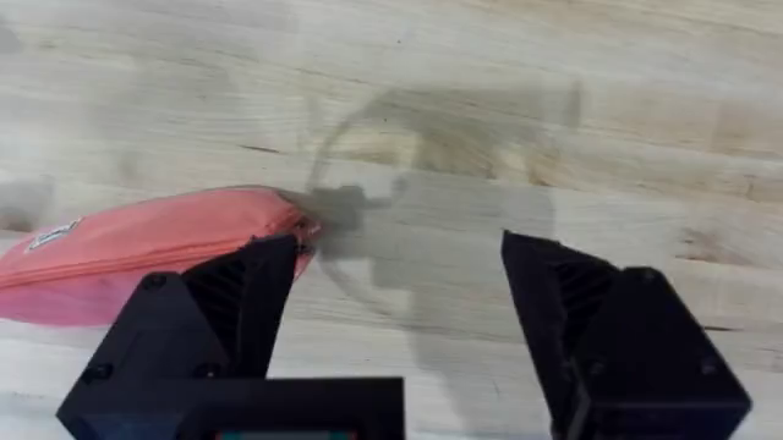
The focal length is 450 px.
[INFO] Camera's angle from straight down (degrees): 8
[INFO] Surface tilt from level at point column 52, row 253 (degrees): 63
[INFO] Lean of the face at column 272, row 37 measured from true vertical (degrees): 90
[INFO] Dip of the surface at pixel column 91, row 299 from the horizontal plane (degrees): 40
